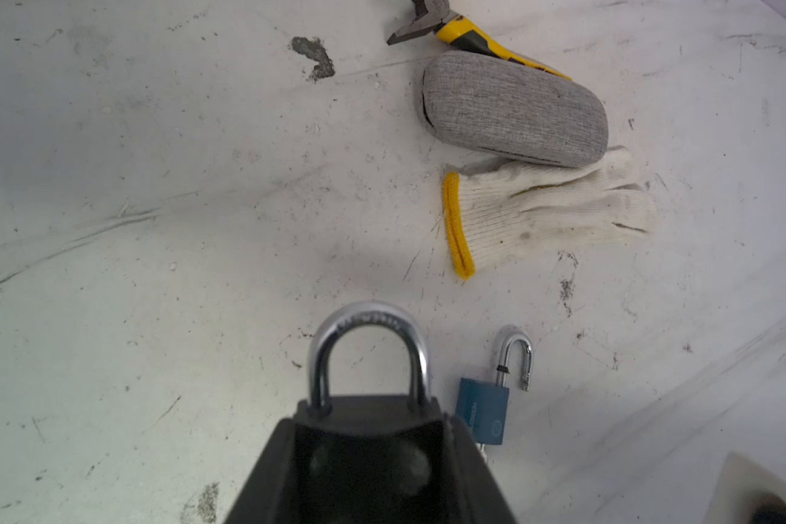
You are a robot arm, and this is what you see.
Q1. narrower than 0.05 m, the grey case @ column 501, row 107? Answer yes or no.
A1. No.

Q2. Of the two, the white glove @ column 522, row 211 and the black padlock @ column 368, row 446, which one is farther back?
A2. white glove

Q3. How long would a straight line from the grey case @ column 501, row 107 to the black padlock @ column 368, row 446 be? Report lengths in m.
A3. 0.236

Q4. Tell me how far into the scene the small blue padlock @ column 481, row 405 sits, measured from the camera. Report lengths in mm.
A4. 267

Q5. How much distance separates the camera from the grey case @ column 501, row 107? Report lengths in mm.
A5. 272

